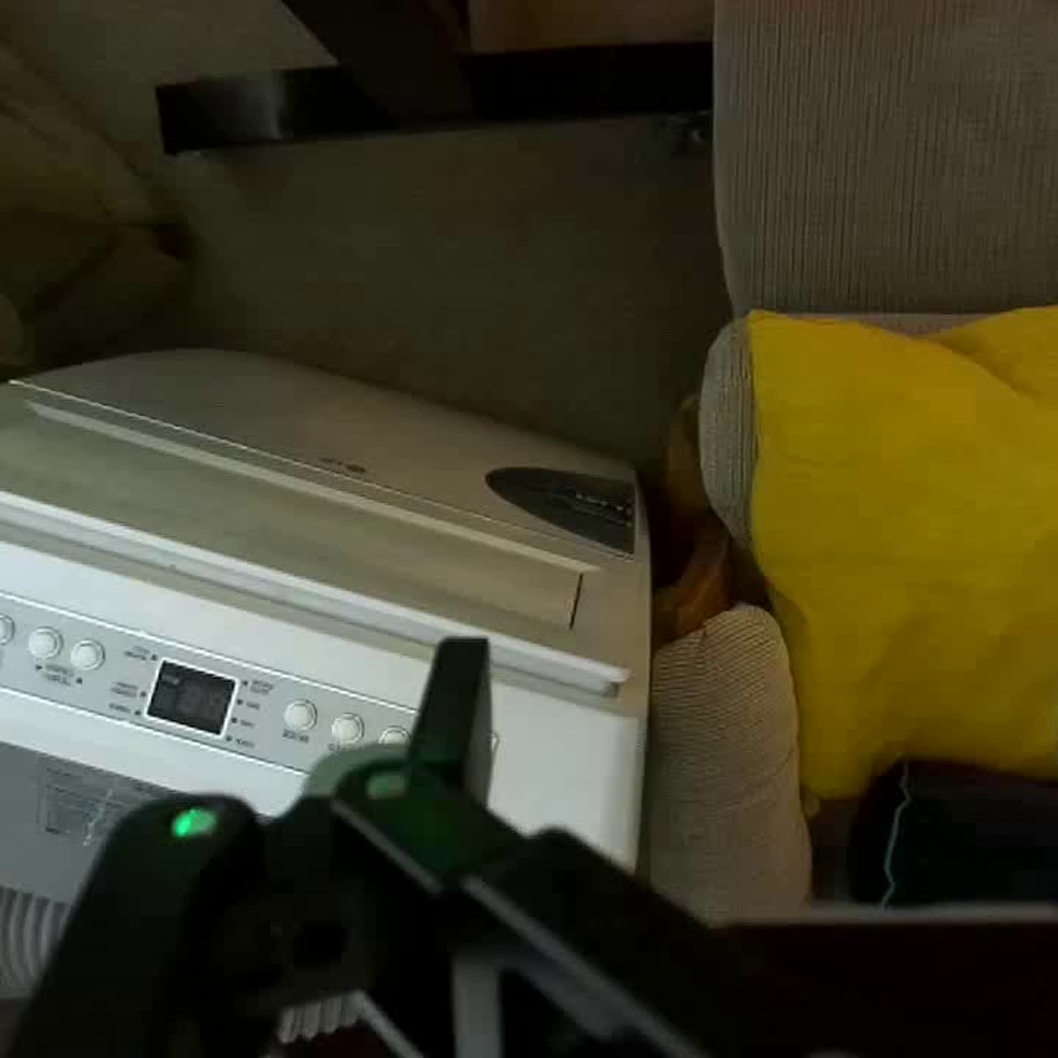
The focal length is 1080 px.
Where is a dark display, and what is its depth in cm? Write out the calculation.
Location: (194, 692)
Edges: (155, 686), (228, 708)
Size in the image = sqrt((228 - 155)^2 + (708 - 686)^2) = 76 px
Real size: about 4.0 cm
Depth = focal length * real size / size in the image = 1080 * 4.0 / 76 = 56.8 cm
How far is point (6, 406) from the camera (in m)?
0.686
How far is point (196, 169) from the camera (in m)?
1.328
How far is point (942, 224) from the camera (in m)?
0.904
